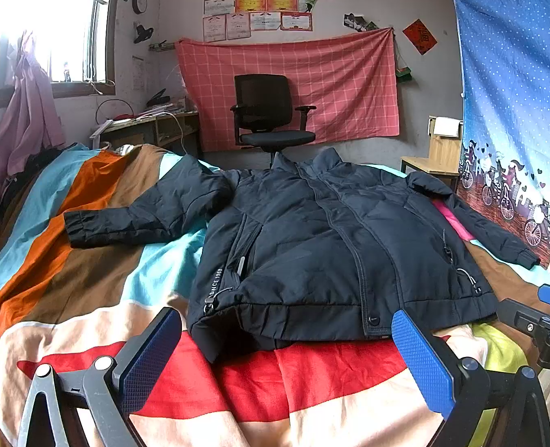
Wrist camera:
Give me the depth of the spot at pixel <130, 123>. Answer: 89.0 cm
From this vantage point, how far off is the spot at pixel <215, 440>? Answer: 12.0 cm
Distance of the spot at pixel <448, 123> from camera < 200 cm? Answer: yes
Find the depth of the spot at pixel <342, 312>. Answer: 19.6 cm
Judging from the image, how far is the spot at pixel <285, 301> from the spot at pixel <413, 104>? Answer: 244.3 cm
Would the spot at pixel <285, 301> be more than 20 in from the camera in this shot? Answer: no
